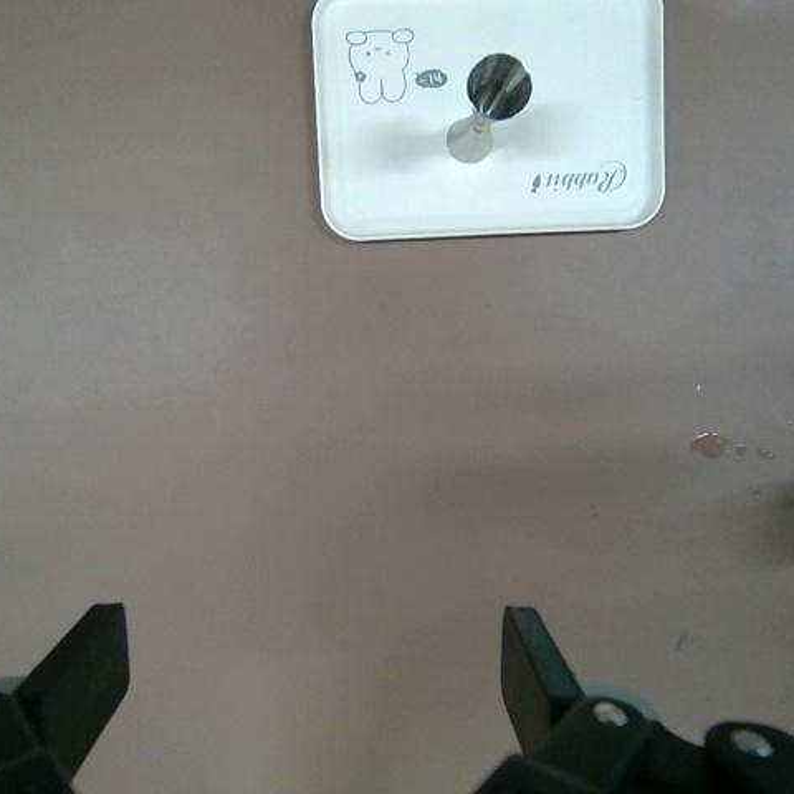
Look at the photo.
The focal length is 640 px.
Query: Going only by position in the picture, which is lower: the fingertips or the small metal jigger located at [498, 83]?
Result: the fingertips
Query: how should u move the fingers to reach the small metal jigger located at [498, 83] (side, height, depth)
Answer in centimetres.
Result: 11.3 to the right, 26.5 up, 31.7 forward
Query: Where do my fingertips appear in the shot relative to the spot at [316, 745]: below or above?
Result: above
